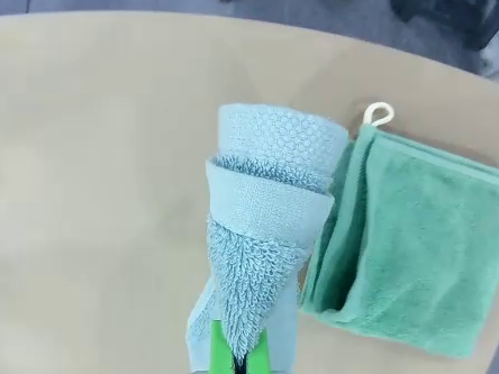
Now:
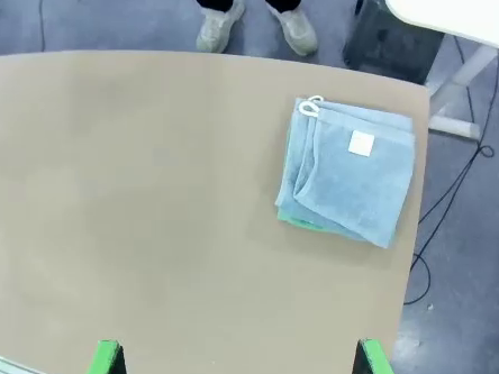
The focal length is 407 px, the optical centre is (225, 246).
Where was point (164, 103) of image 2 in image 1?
[123, 103]
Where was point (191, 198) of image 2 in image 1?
[165, 263]
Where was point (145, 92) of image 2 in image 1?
[95, 82]
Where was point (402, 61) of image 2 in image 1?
[465, 18]
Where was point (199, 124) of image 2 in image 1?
[178, 141]
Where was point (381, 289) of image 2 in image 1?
out of view
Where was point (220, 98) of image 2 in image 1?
[215, 96]
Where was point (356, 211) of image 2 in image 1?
[426, 323]
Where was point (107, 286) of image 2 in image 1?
[57, 365]
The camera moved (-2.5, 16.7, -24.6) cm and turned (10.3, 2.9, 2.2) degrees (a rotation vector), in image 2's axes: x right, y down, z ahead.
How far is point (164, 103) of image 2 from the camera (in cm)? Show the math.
Same point in image 1: (123, 103)
Lens distortion: too large to triangulate
Depth by eye: about 64.0 cm
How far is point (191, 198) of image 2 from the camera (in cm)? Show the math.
Same point in image 1: (165, 263)
Lens distortion: small
With the camera's turn undone = (165, 263) rotated by (-10.3, -2.9, -2.2) degrees = (144, 341)
Shift in y = 341 - 198 = 143 px
Pixels from centre = 341 - 246 = 95 px
Depth = (focal length * move down - pixels from centre * move ahead) / shift = (407 * 16.7 - 95 * (-24.6)) / 143 = (6796.9 - (-2337)) / 143 = 9133.9 / 143 = 63.9 cm
